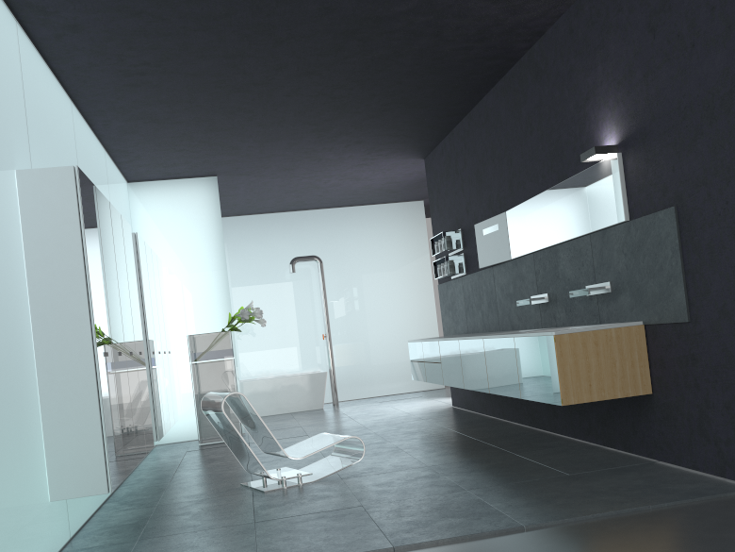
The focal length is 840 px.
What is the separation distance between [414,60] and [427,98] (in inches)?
54.4

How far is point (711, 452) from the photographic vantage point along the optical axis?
552 cm

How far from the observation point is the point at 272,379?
14839 millimetres

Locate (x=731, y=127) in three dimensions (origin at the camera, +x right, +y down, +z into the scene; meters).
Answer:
(2.20, -0.89, 5.02)

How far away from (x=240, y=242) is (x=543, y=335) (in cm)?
1052

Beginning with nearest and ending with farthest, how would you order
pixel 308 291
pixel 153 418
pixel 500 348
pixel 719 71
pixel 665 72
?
pixel 719 71, pixel 665 72, pixel 500 348, pixel 153 418, pixel 308 291

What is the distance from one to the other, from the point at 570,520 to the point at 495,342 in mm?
2916

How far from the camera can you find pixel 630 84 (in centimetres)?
621

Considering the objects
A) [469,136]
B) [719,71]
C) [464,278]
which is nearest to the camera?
[719,71]

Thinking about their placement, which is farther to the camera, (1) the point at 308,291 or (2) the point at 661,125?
(1) the point at 308,291

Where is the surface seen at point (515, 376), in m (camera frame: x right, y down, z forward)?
(1.28, 0.86, 7.14)

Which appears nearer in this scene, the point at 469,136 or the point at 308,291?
the point at 469,136

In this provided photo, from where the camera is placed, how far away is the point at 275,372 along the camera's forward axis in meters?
15.1

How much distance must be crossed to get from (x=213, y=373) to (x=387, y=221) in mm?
6306

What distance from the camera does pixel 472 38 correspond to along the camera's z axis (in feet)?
25.2

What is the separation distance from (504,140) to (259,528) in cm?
524

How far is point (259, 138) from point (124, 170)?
2168 millimetres

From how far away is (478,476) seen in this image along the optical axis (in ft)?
21.6

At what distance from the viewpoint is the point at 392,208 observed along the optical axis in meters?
16.6

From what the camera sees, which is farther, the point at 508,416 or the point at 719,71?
the point at 508,416

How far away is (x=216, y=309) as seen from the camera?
12186 millimetres

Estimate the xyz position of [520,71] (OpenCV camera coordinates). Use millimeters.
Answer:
(1540, -2051, 8447)

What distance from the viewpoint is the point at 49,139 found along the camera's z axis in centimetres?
697
